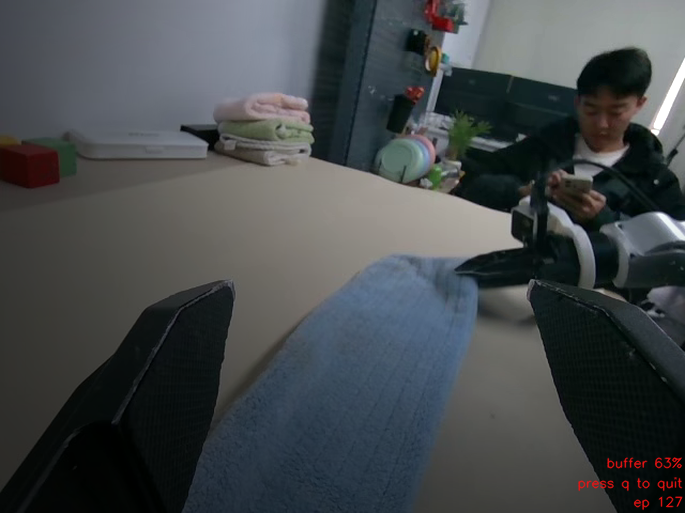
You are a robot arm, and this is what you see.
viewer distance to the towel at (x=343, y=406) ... 0.228 meters.
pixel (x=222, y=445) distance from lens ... 0.192 meters.
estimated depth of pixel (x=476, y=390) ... 0.278 meters.
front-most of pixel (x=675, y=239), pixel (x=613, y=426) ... Pixel (x=613, y=426).
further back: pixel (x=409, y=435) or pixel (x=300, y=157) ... Pixel (x=300, y=157).
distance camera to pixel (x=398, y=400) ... 0.244 meters.
